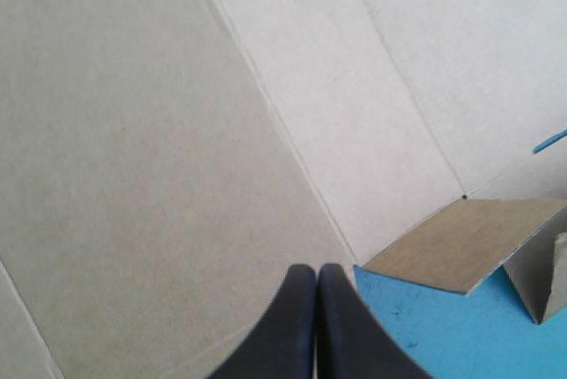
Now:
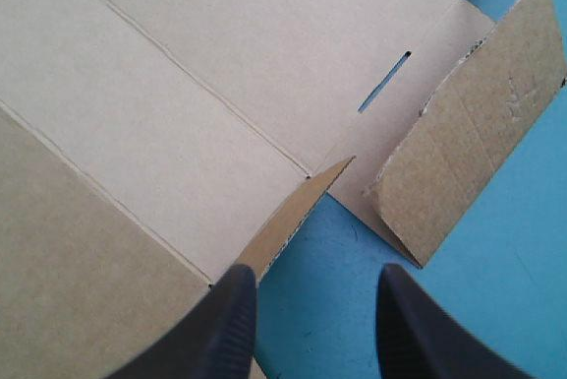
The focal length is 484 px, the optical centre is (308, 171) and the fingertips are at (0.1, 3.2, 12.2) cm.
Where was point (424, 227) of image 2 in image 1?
out of view
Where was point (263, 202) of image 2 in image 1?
[420, 203]
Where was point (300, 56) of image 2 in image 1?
[497, 75]
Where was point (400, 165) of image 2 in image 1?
out of view
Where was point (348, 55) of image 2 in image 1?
[540, 93]
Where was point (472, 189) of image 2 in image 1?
out of view
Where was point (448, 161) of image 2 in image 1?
out of view
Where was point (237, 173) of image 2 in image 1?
[404, 165]
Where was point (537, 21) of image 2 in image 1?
out of view
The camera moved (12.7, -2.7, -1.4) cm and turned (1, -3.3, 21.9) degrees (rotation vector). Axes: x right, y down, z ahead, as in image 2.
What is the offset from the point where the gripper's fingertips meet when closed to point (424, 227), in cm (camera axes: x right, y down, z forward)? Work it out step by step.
In image 1: out of view, so can't triangulate
Depth by eye ≈ 31.8 cm
Right of the camera = (x - centre x) · depth / focal length = (424 - 308) · 31.8 / 484 = 7.6 cm
Down from the camera = (y - centre y) · depth / focal length = (227 - 171) · 31.8 / 484 = 3.7 cm
Offset = (right, down, depth) - fingertips = (7.6, 3.7, 31.8) - (0.1, 3.2, 12.2) = (7.5, 0.5, 19.6) cm
Between the fingers? no
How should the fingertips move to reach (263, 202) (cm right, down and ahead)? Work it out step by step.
In image 1: (420, 203)
Lens distortion: small
Corrected for the turn = (420, 203) rotated by (-1, 3.3, -21.9) degrees = (455, 162)
Shift in x = 455 - 263 = 192 px
Pixels from centre = 455 - 308 = 147 px
Depth = (focal length · move right - pixels from centre · move ahead) / shift = (484 · 12.7 - 147 · (-1.4)) / 192 = (6146.8 - (-205.8)) / 192 = 6352.6 / 192 = 33.1 cm
Right of the camera = (x - centre x) · depth / focal length = (263 - 308) · 33.1 / 484 = -3.1 cm
Down from the camera = (y - centre y) · depth / focal length = (202 - 171) · 33.1 / 484 = 2.1 cm
Offset = (right, down, depth) - fingertips = (-3.1, 2.1, 33.1) - (0.1, 3.2, 12.2) = (-3.2, -1.1, 20.9) cm
Between the fingers? no
